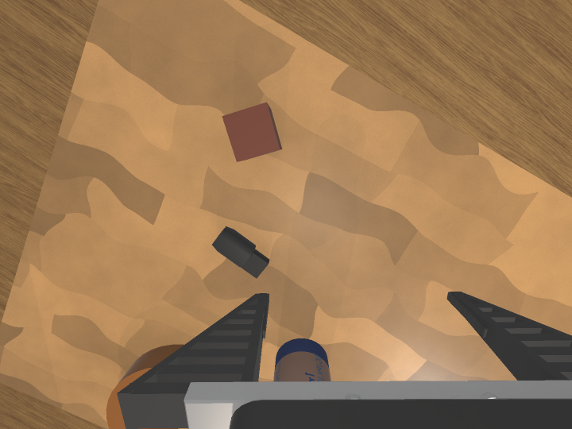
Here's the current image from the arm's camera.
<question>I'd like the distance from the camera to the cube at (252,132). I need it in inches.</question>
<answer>~6.2 inches</answer>
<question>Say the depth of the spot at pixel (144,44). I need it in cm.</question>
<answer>~17.4 centimetres</answer>
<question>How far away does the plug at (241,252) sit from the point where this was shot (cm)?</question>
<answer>~18.9 centimetres</answer>
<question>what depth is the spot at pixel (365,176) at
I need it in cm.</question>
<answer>~18.9 centimetres</answer>
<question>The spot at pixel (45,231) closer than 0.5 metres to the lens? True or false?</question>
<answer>True</answer>
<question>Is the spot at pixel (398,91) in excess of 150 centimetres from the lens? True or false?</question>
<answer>False</answer>
